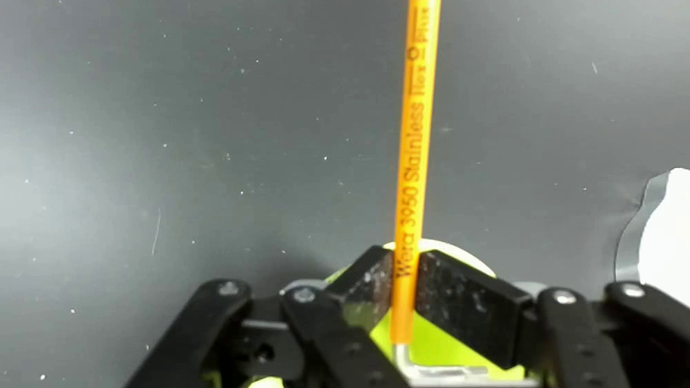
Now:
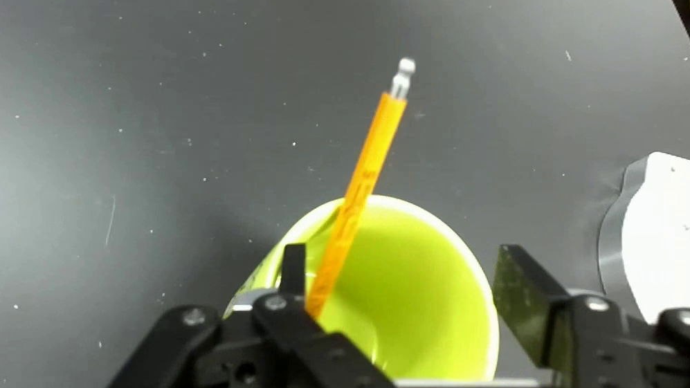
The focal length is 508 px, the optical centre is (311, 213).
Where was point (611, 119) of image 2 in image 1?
[635, 132]
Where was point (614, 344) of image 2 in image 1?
on the gripper
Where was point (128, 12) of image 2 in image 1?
[171, 29]
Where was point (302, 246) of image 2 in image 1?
moved
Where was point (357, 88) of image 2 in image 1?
[386, 102]
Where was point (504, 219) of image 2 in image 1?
[525, 232]
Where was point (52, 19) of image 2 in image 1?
[102, 38]
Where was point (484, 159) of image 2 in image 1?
[507, 173]
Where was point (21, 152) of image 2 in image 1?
[75, 166]
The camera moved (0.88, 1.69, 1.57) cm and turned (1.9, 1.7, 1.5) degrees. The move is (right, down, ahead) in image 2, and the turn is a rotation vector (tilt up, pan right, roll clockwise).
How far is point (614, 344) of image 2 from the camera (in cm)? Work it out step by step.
In image 1: it moves with the camera, so can't triangulate
Depth by eye ≈ 10.0 cm
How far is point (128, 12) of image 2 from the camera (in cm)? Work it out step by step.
In image 1: (171, 29)
Lens distortion: small
With the camera's turn undone = (171, 29) rotated by (-1.9, -1.7, -1.5) degrees = (152, 50)
Disparity in y = 50 - 12 = 38 px
Pixels from centre = 50 - 213 = -163 px
Depth = (focal length × move down - pixels from centre × move ahead) / disparity = (508 × 1.69 - (-163) × 1.57) / 38 = (858.52 - (-255.91)) / 38 = 1114.43 / 38 = 29.3 cm
